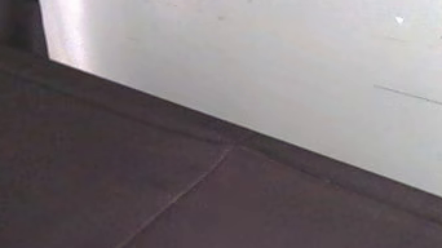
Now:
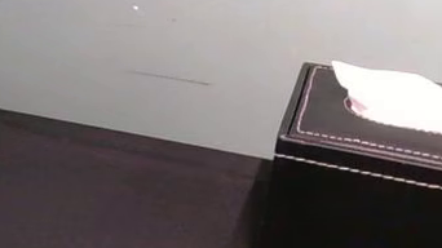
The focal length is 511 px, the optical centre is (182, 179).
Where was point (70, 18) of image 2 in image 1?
[322, 25]
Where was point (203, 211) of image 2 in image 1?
out of view
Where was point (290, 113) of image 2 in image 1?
out of view
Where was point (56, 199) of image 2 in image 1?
out of view
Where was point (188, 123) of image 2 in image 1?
[436, 149]
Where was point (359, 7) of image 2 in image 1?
out of view
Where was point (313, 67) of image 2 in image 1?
out of view
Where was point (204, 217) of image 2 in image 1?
out of view
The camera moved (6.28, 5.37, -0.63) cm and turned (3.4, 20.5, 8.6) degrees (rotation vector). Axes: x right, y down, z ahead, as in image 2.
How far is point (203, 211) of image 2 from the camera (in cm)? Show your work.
Same point in image 1: out of view, so can't triangulate
Estimated depth ≈ 36.1 cm
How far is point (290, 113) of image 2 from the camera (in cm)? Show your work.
Same point in image 1: out of view, so can't triangulate
Estimated depth ≈ 28.1 cm
